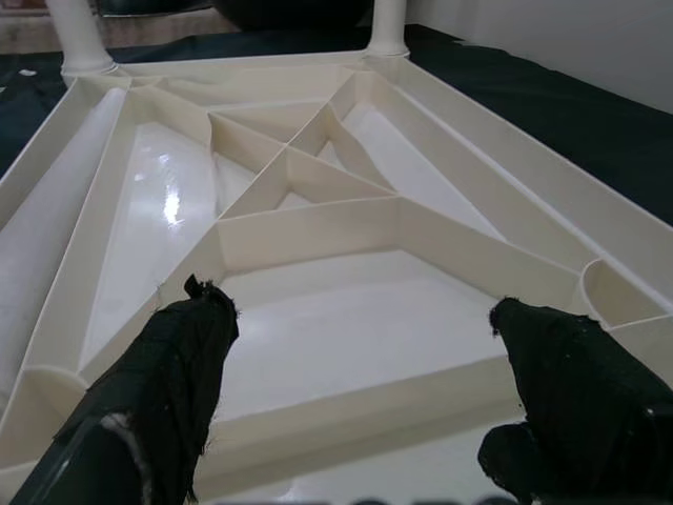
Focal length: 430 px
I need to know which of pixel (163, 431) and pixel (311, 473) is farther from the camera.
Pixel (311, 473)

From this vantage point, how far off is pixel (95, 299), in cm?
21.2 cm

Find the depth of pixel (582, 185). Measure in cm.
24.8 cm

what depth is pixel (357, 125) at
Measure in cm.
39.6 cm

